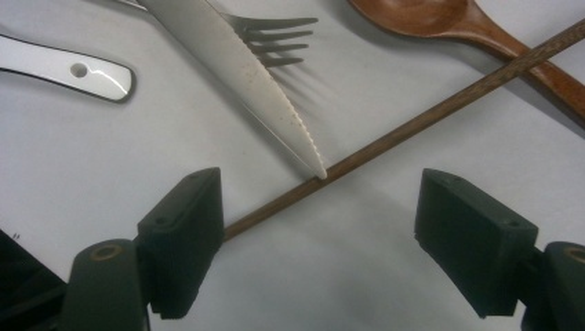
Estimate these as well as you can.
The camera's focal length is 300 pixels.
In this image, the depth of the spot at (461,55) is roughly 0.132 m.
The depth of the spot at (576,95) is 0.120 m.
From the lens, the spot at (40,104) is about 0.138 m away.
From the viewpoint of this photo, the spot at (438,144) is 0.129 m away.
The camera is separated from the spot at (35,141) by 0.136 m.
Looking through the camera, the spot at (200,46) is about 0.125 m away.
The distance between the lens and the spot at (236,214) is 0.130 m.
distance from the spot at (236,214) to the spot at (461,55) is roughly 0.121 m
